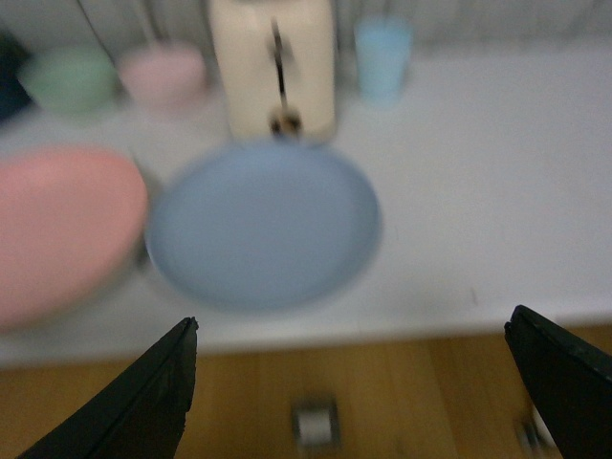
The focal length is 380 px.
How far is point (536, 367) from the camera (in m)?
0.088
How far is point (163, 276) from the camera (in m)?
0.352
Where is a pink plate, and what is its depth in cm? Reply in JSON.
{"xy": [58, 255], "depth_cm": 40.5}
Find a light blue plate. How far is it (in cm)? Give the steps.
Pixel: (266, 225)
Endpoints: (145, 236), (377, 215)
Size in pixels = √((377 − 145)² + (236 − 215)²) = 233 px
True size ≈ 23.8 cm
Distance = focal length × true size / size in pixels = 380 × 23.8 / 233 = 38.8 cm
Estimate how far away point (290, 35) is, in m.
0.390
